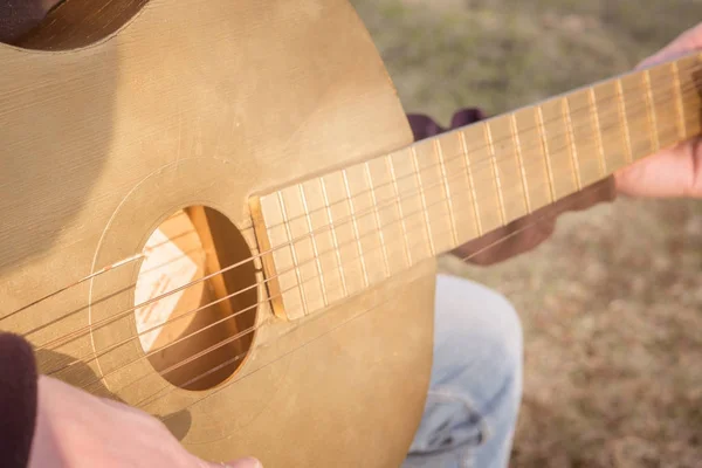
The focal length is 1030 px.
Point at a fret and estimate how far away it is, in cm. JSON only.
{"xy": [293, 254], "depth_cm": 49.0}
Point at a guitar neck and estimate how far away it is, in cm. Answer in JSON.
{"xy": [465, 184], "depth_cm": 54.6}
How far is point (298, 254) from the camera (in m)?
0.492
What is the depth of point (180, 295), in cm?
50.9
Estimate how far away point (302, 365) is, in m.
0.499
